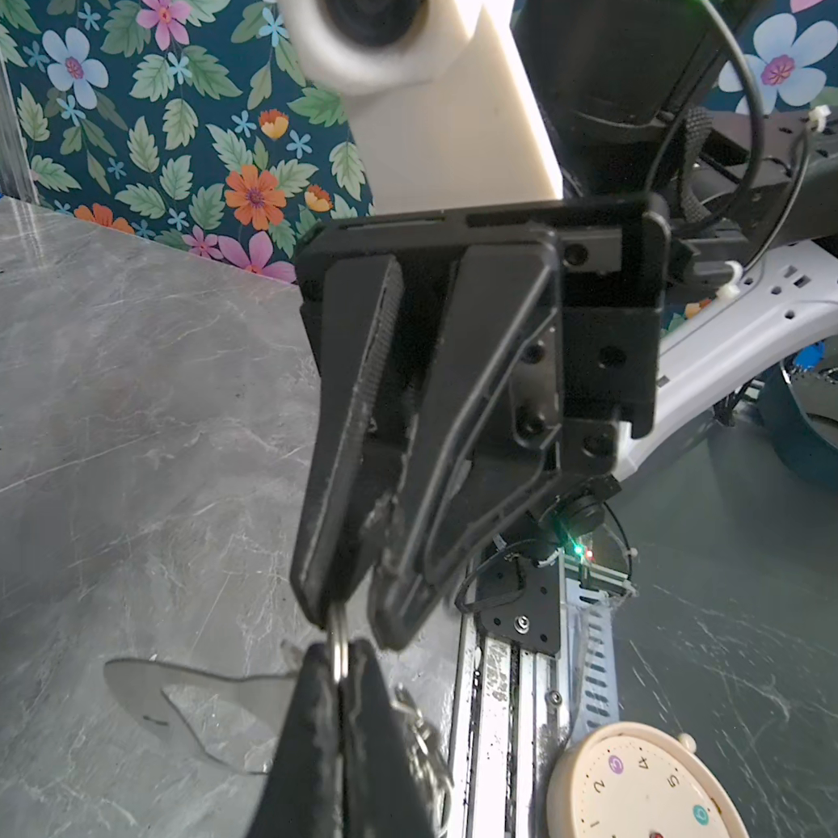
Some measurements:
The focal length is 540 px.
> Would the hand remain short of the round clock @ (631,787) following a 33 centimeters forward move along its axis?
No.
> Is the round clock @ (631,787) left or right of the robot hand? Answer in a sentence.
To line up with the round clock @ (631,787), the gripper must shift right.
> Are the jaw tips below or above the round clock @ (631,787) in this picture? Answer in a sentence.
The jaw tips appear above the round clock @ (631,787) in the picture.
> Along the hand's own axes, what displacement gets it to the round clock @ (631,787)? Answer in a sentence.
The TCP reaches the round clock @ (631,787) after a tool-frame translation of 20.2 centimeters to the right, 32.4 centimeters down and 14.7 centimeters forward.
